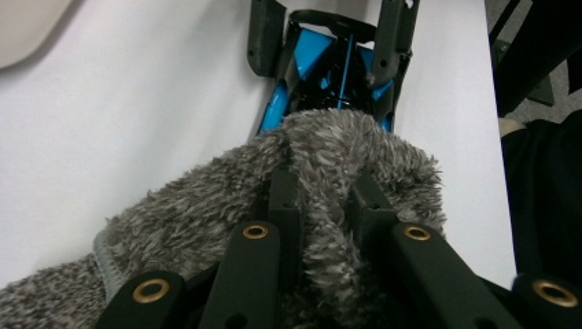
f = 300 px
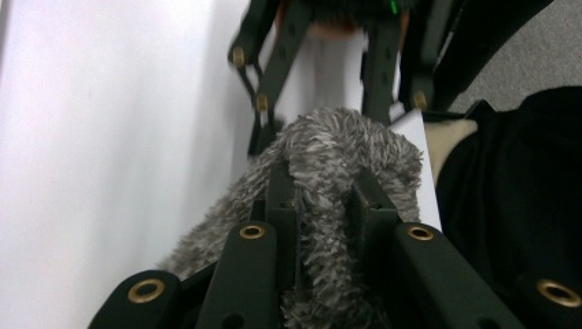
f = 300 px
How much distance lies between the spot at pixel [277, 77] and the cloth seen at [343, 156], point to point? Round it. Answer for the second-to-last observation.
The distance is about 8 cm.
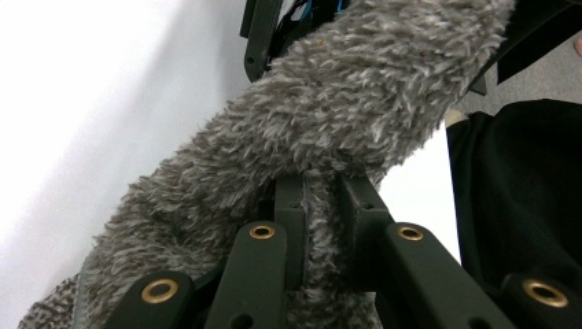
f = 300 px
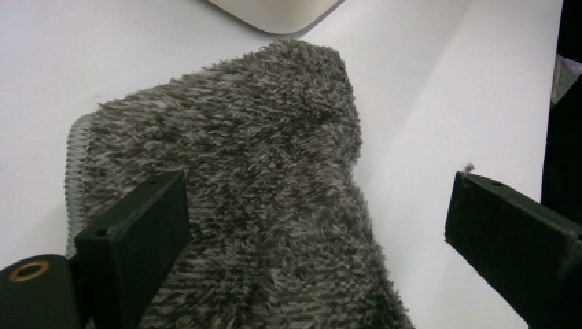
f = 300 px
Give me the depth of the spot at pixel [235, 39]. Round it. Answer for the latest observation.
Looks like 21 cm.
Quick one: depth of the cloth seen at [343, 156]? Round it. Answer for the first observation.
9 cm, roughly.
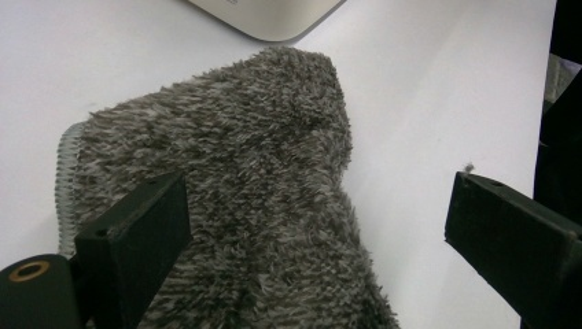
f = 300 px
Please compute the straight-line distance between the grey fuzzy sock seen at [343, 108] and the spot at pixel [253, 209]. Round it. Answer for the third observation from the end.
Estimated: 4 cm.
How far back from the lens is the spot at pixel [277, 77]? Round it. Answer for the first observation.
I'd estimate 15 cm.
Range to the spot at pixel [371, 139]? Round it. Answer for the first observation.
The spot at pixel [371, 139] sits about 9 cm away.
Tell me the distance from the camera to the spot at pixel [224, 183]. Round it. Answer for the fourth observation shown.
It's about 11 cm away.
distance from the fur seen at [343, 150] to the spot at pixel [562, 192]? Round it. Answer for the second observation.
It's about 28 cm.
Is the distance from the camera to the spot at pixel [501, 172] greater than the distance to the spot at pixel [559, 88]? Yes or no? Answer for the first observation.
no
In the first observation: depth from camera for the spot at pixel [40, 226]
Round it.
Close to 13 cm.
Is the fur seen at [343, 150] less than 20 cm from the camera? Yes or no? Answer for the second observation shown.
yes
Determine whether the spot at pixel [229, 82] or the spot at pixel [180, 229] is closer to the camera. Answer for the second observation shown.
The spot at pixel [180, 229], by the look of it.
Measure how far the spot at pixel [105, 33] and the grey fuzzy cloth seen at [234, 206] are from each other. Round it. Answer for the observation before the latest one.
It comes to 17 cm.
